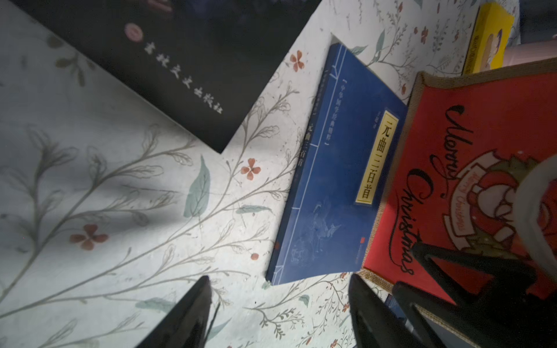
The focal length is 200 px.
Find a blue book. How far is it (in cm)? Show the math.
Pixel: (358, 112)
Endpoints: (313, 275), (371, 71)
Size in the image = √((371 − 313)² + (275 − 71)²) = 212 px
Physical size ≈ 18.6 cm
Depth = focal length × physical size / size in the image = 200 × 18.6 / 212 = 17.5 cm
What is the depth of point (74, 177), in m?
0.08
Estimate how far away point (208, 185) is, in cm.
11.9
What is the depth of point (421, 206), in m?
0.21
